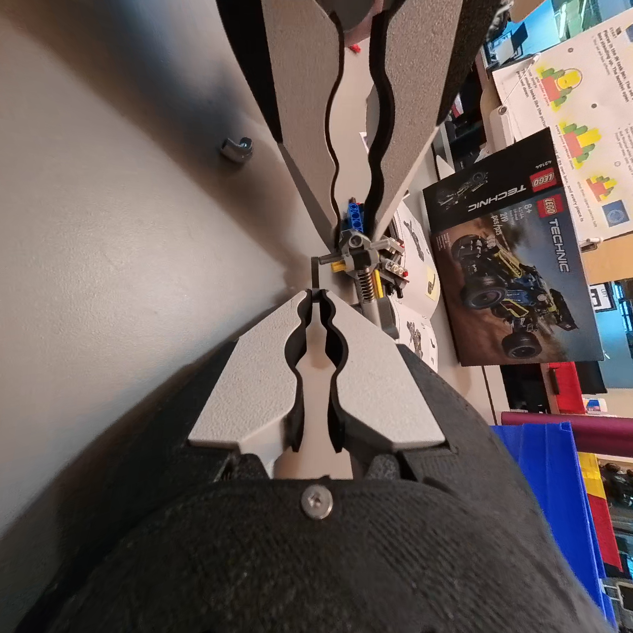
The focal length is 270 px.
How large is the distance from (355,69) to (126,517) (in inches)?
15.19

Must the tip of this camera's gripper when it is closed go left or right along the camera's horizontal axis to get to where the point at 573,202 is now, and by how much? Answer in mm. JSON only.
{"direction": "right", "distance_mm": 360}

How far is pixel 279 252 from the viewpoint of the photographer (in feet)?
0.504

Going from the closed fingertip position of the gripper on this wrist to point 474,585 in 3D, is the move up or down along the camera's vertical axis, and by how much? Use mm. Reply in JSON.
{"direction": "down", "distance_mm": 55}

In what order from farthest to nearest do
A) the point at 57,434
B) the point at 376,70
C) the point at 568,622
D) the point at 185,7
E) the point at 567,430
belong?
the point at 567,430 > the point at 185,7 > the point at 376,70 > the point at 57,434 > the point at 568,622

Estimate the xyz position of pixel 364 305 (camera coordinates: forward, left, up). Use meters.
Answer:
(0.142, -0.026, 0.006)

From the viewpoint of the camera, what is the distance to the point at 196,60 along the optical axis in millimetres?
133

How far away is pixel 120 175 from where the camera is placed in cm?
9.9

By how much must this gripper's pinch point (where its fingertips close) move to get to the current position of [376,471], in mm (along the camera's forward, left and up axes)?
(-95, -13, -48)

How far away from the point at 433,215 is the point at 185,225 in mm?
350

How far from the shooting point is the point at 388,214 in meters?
0.137

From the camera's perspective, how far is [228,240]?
0.130 meters

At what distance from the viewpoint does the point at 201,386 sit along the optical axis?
0.255 feet

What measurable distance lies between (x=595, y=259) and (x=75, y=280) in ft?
1.821

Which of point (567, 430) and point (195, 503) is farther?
point (567, 430)

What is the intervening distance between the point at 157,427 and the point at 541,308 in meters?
0.387

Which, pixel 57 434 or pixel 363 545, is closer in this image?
pixel 363 545

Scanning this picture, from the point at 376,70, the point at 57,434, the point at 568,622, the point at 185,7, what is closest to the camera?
the point at 568,622

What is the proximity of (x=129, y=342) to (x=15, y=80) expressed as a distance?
8.7 centimetres

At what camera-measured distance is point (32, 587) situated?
6.8cm

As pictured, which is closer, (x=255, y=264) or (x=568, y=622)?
(x=568, y=622)

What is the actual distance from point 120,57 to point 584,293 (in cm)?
41.4

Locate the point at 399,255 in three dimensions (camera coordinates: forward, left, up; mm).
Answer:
(227, -71, 52)

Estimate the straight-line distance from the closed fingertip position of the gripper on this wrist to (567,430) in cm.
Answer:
42.7

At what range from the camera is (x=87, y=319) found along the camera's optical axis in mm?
85

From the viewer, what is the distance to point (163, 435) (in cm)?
6.5

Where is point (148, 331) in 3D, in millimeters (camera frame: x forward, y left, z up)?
(98, 62, -6)
